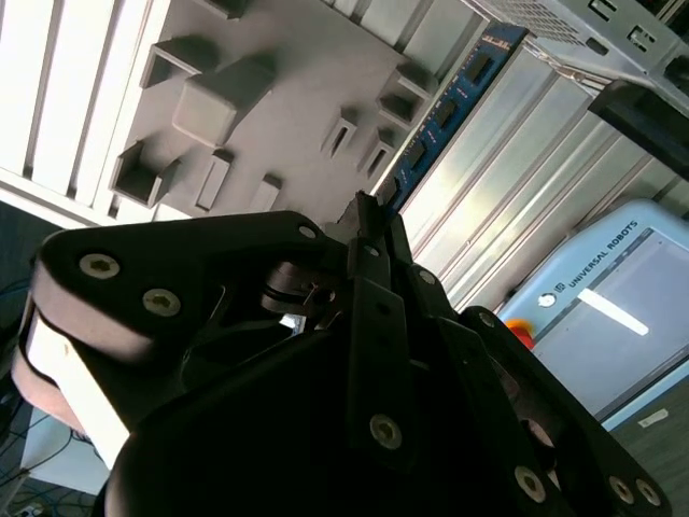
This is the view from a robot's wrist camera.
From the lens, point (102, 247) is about 8.0 cm away.
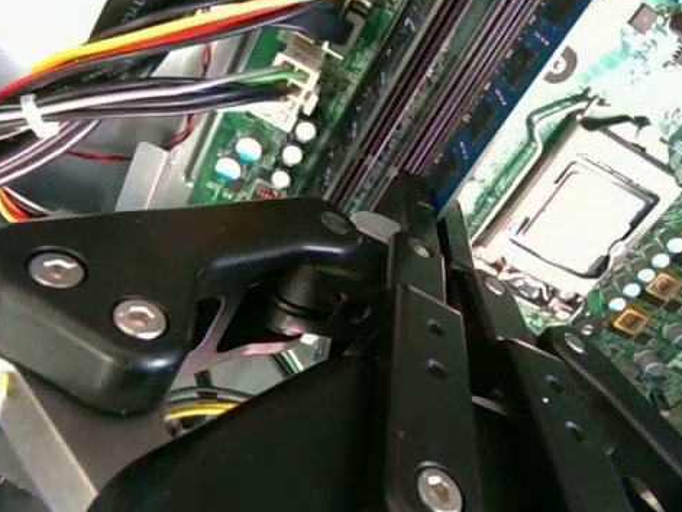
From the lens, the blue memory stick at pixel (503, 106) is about 14.8 cm away.
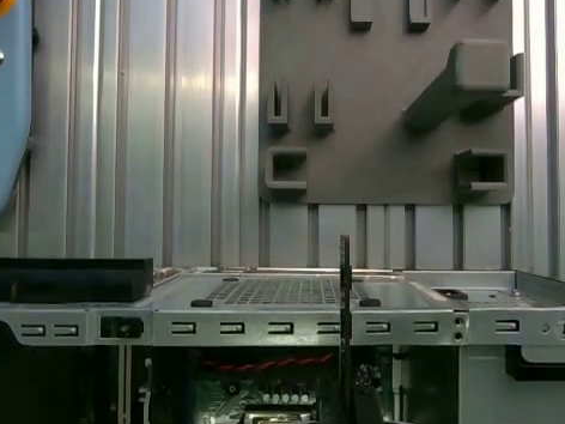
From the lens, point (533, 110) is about 37.7 cm away.
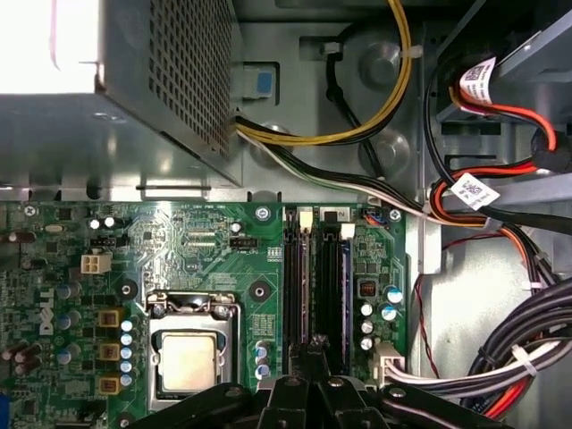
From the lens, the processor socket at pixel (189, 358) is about 19.0 cm away.
